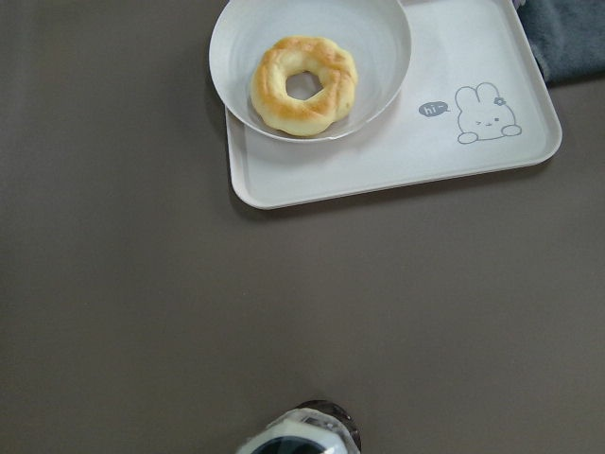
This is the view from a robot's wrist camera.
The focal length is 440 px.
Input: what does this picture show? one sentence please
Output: a ring-shaped bread sits in a white round dish on a white tray with a bunny drawing, on a plain grey-brown surface with part of a gripper at the bottom and some dark cloth in the top right corner.
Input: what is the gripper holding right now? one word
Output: nothing
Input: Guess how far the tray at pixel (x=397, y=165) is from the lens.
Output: 41.1 centimetres, roughly.
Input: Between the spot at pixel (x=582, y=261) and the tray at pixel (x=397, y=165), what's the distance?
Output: It's about 17.7 centimetres.
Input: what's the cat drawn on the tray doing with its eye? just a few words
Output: it's a bunny, and it's winking
